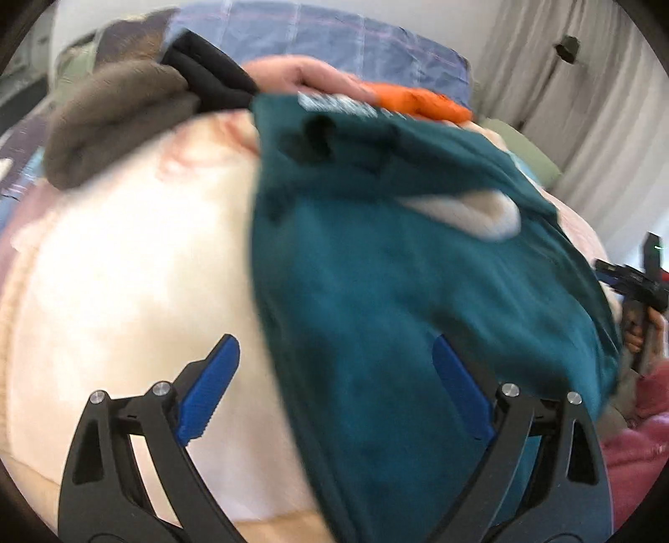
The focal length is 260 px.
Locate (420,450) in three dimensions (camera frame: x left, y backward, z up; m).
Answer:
(-0.043, -0.098, -0.091)

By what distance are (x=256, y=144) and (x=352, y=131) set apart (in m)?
0.149

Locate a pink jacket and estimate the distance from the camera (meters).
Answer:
(301,75), 0.337 meters

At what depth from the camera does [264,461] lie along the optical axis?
90 millimetres

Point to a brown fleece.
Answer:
[113,117]

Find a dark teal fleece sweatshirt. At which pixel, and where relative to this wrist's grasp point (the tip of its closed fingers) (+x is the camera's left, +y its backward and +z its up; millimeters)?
(397, 272), offset (-44, -46, 31)

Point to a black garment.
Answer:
(209, 79)

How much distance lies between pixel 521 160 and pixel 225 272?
4.290 ft

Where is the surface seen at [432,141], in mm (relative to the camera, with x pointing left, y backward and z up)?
(-86, -196, 110)

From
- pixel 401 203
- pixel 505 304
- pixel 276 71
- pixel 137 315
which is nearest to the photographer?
pixel 137 315

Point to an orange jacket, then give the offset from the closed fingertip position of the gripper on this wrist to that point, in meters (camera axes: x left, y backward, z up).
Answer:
[418,102], offset (-0.170, -0.292, 0.365)

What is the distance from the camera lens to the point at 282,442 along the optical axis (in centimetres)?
9.9

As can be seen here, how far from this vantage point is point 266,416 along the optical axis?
0.105 meters

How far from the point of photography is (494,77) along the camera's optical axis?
43.21 inches

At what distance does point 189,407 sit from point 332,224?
6.26 inches

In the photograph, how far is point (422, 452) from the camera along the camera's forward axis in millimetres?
97

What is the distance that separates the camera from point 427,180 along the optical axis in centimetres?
21.7

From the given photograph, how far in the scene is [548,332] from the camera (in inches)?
5.96

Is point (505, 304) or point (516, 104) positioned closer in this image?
point (505, 304)

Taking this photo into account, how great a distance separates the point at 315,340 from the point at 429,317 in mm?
77

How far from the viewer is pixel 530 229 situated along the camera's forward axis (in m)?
0.298

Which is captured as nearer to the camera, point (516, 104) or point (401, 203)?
point (401, 203)
